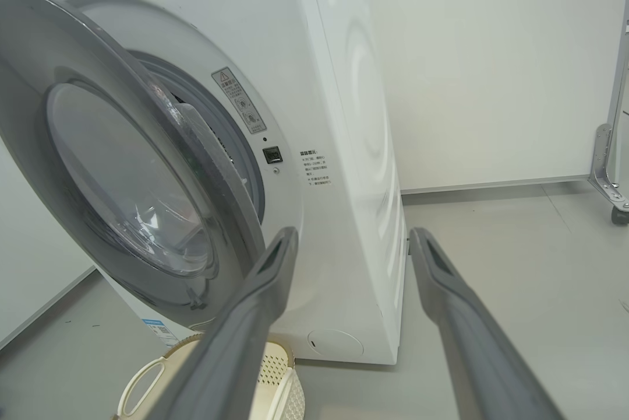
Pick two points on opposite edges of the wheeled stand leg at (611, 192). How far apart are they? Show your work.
Real span: about 25.2 cm
Endpoints: (595, 140), (622, 224)
Apparent span = sqrt((622 - 595)^2 + (224 - 140)^2) = 88 px
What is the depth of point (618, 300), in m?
0.585
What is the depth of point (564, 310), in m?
0.601
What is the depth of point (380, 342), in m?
0.530
